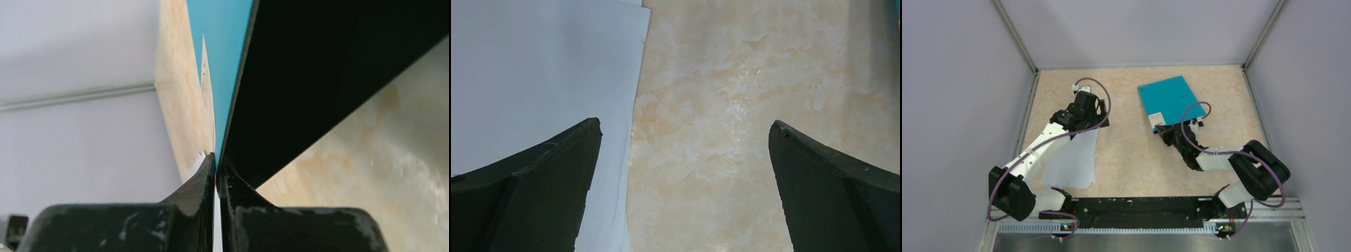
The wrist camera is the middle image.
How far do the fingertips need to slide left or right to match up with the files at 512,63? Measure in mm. left 157 mm
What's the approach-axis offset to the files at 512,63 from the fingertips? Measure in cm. ~11.0 cm
